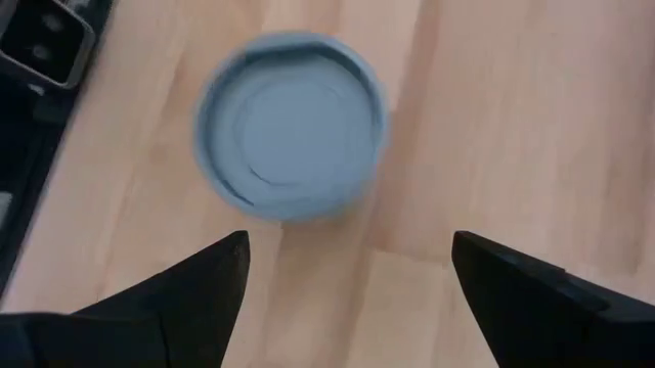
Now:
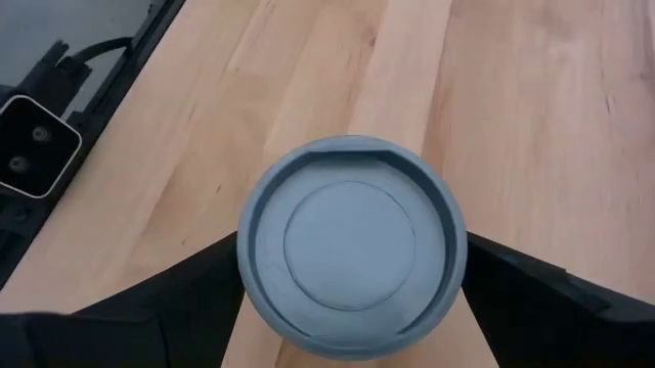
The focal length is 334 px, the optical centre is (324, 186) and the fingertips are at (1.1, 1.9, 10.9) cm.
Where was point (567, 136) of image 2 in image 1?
out of view
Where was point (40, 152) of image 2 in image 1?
[55, 42]
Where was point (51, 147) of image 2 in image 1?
[64, 37]
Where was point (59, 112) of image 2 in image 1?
[64, 1]
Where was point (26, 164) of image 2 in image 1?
[46, 52]
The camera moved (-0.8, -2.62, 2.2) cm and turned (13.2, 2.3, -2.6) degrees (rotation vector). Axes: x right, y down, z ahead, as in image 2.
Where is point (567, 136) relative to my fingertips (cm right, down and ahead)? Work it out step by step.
Match in image 1: out of view, so can't triangulate
Depth by eye ≈ 19.7 cm
Right of the camera ≈ 14.5 cm
Down from the camera ≈ -3.0 cm
Offset = (right, down, depth) − fingertips = (14.5, -3.0, 19.7) − (1.1, 1.9, 10.9) = (13.4, -4.9, 8.8) cm
Would the fingertips close on that exact spot? no
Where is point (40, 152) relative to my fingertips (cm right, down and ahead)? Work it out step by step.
Match in image 1: (55, 42)
Lens distortion: small
With the camera's turn undone = (55, 42) rotated by (-13.2, -2.3, 2.6) degrees = (58, 112)
Shift in y = 112 − 152 = -40 px
Pixels from centre = 112 − 186 = -74 px
Depth = (focal length × move down − pixels from centre × move ahead) ÷ shift = (334 × (-2.62) − (-74) × 2.2) ÷ (-40) = (-875.08 − (-162.8)) ÷ (-40) = -712.28 ÷ (-40) = 17.8 cm
Right of the camera ≈ -15.4 cm
Down from the camera ≈ -1.8 cm
Offset = (right, down, depth) − fingertips = (-15.4, -1.8, 17.8) − (1.1, 1.9, 10.9) = (-16.5, -3.7, 6.9) cm
Would the fingertips close on that exact spot? no
